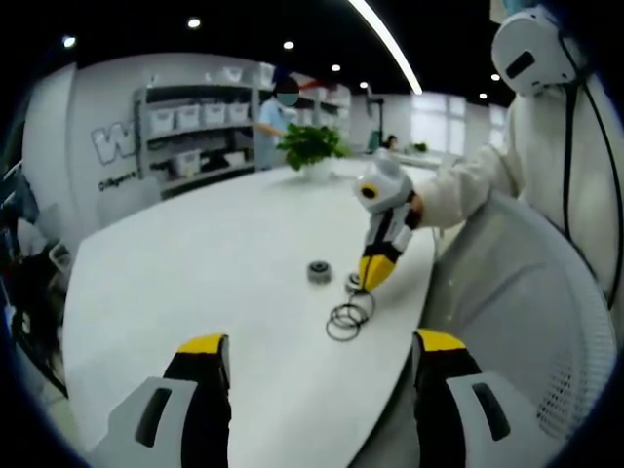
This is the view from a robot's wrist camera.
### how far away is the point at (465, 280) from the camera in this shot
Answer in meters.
Maybe 0.249 m.

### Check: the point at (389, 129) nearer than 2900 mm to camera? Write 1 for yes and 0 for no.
0

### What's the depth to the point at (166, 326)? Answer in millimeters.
About 229 mm from the camera.

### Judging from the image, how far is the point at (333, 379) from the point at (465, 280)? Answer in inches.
Estimated: 9.1 in.

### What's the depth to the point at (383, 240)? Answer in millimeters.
270 mm or so.

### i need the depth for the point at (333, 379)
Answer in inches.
About 7.3 in from the camera.

